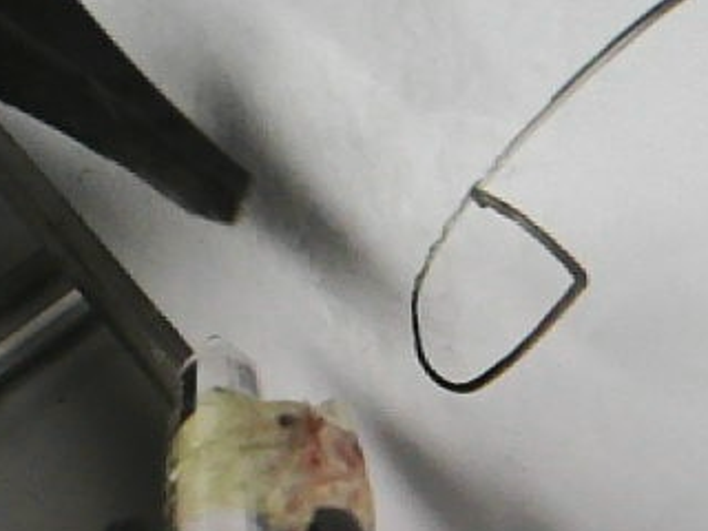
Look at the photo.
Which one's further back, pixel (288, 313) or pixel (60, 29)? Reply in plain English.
Pixel (288, 313) is more distant.
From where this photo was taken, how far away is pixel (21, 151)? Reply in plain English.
It's 39.2 centimeters away.
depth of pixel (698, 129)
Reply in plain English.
Roughly 21.2 centimeters from the viewpoint.
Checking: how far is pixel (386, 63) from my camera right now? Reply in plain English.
About 26.4 centimeters.
